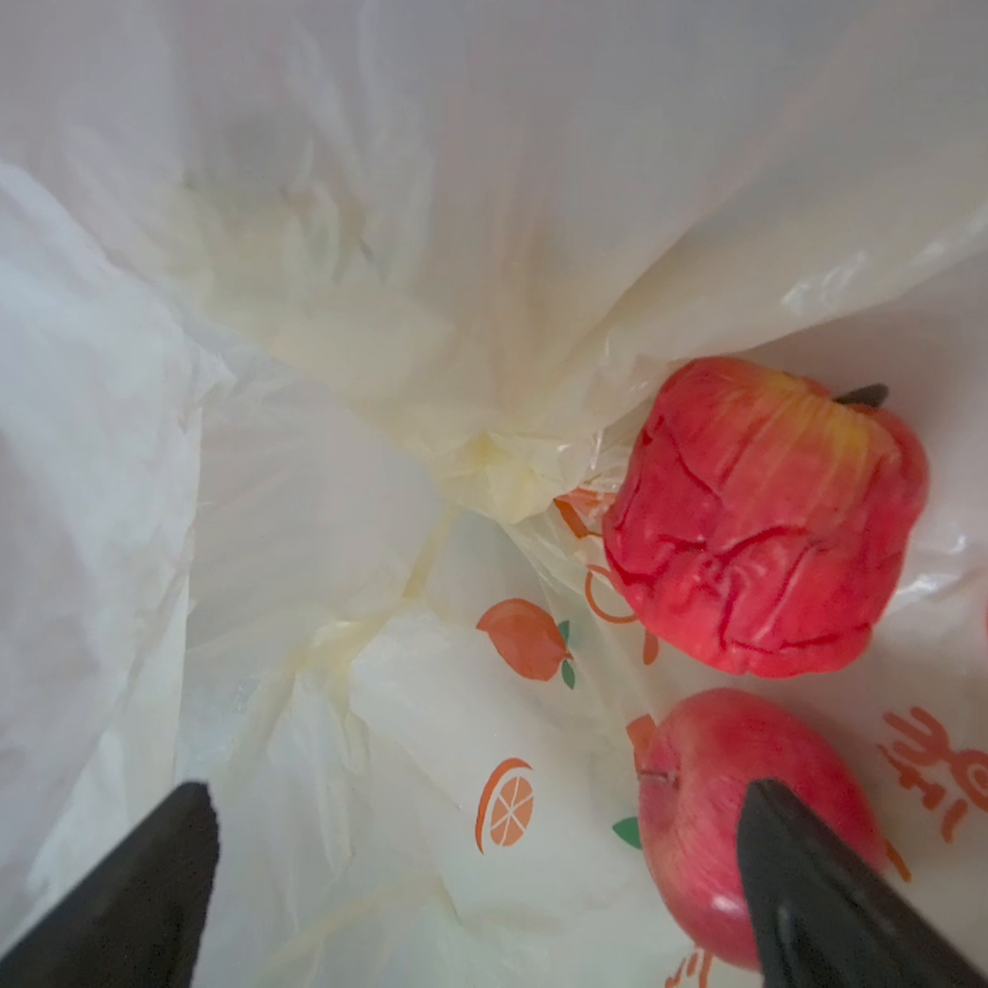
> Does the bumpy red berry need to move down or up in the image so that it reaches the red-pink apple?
down
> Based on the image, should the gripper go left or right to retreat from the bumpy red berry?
left
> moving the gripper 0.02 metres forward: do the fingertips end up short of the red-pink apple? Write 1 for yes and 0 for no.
1
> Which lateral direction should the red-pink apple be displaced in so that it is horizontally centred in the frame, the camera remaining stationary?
left
